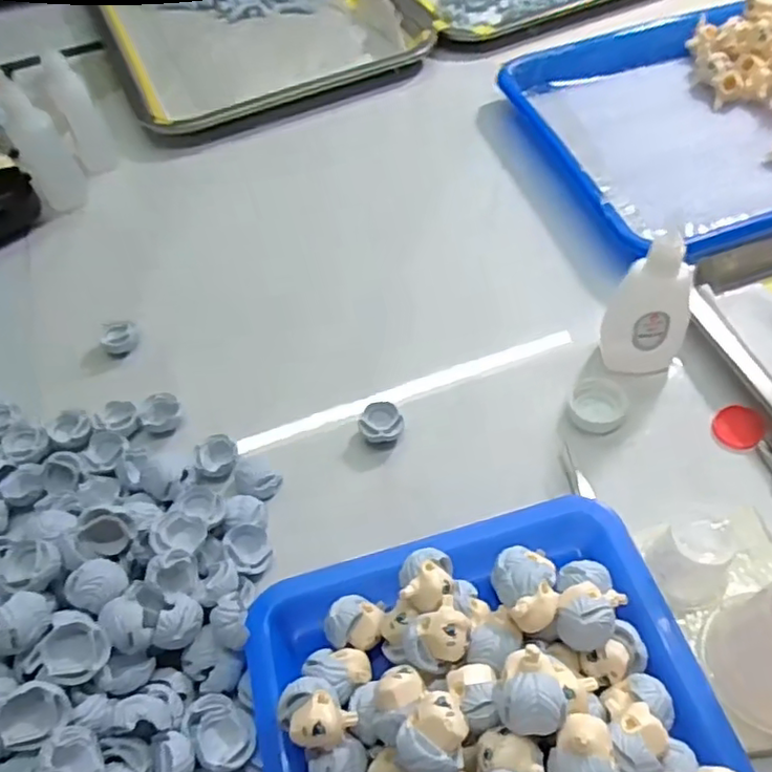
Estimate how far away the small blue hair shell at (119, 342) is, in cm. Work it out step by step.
Edge pixels: (99, 340), (139, 340)
Physical size ≈ 2.5 cm
Size in pixels = 139 − 99 = 40 px
Focal length ≈ 650 px
Distance from the camera = focal length × physical size ÷ size in pixels = 650 × 2.5 ÷ 40 = 40.6 cm
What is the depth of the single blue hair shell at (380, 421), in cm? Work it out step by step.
Edge pixels: (357, 424), (404, 424)
Physical size ≈ 2.6 cm
Size in pixels = 404 − 357 = 47 px
Distance from the camera = focal length × physical size ÷ size in pixels = 650 × 2.6 ÷ 47 = 36.0 cm
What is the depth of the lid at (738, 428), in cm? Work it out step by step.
Edge pixels: (710, 429), (766, 429)
Physical size ≈ 2.9 cm
Size in pixels = 766 − 710 = 56 px
Distance from the camera = focal length × physical size ÷ size in pixels = 650 × 2.9 ÷ 56 = 33.7 cm
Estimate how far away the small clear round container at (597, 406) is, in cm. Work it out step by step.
Edge pixels: (566, 406), (629, 406)
Physical size ≈ 3.4 cm
Size in pixels = 629 − 566 = 63 px
Distance from the camera = focal length × physical size ÷ size in pixels = 650 × 3.4 ÷ 63 = 35.1 cm
